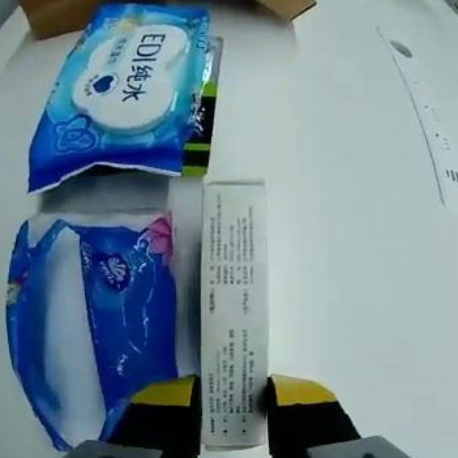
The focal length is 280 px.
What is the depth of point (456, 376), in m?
0.19
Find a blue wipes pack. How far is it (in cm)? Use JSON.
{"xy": [125, 91], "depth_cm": 14.1}
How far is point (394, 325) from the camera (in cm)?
18.3
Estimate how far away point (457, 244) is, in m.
0.21
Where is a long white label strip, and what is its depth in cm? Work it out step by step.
Pixel: (234, 249)
Edges: (201, 315), (266, 315)
Size in pixels = 266 − 201 = 65 px
True size ≈ 2.7 cm
Distance from the camera = focal length × true size ÷ size in pixels = 280 × 2.7 ÷ 65 = 11.6 cm
